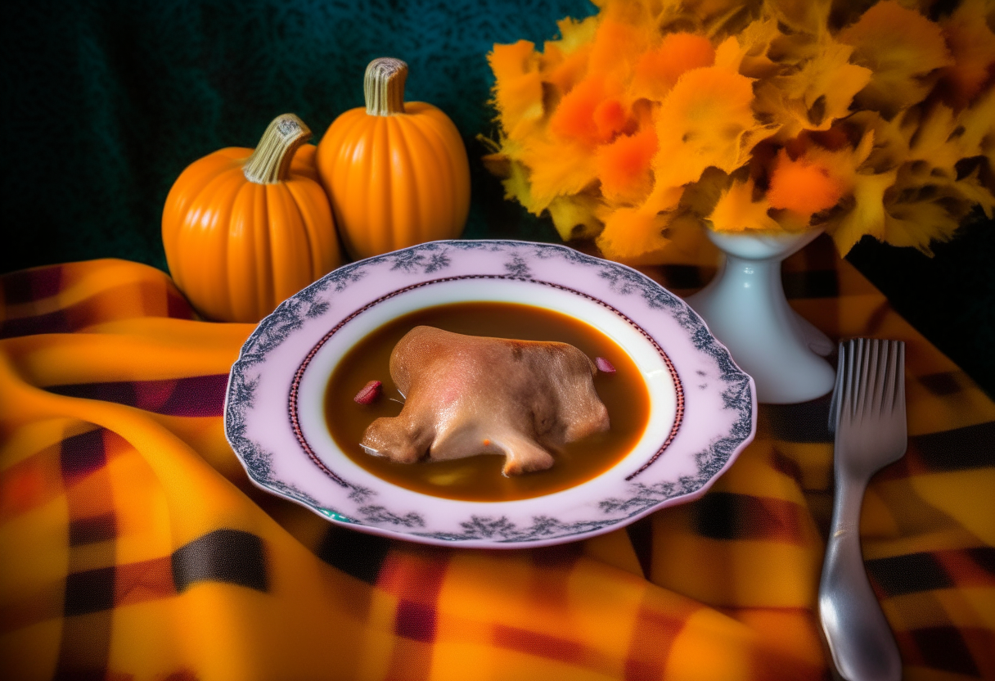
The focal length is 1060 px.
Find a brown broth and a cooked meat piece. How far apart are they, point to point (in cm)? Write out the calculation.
Brown broth: at (486, 466), depth ~ 49.9 cm
Cooked meat piece: at (488, 400), depth ~ 50.5 cm
Offset in the image plane ~ 3.1 cm
Depth offset = 50.5 - 49.9 = 0.6 cm
Straight-line distance = sqrt(offset in the image plane**2 + depth offset**2) = sqrt(3.1**2 + 0.6**2) = 3.2 cm
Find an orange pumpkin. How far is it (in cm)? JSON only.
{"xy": [249, 225], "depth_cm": 60.6}
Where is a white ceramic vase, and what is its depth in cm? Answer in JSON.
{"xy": [765, 317], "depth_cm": 58.9}
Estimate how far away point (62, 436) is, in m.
0.53
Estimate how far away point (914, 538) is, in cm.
49.2
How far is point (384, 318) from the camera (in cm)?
58.1
